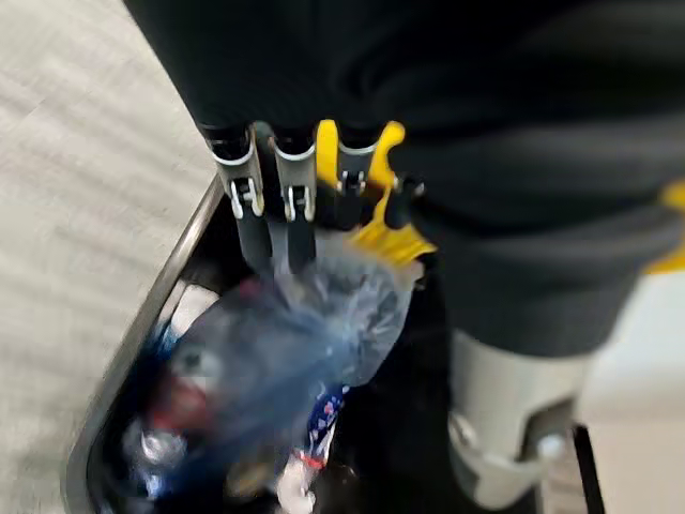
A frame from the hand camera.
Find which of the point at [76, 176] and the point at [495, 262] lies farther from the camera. point at [76, 176]
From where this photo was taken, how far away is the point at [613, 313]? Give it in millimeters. 94
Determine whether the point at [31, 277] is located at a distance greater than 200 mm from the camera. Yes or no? yes
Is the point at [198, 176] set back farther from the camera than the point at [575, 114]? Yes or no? yes
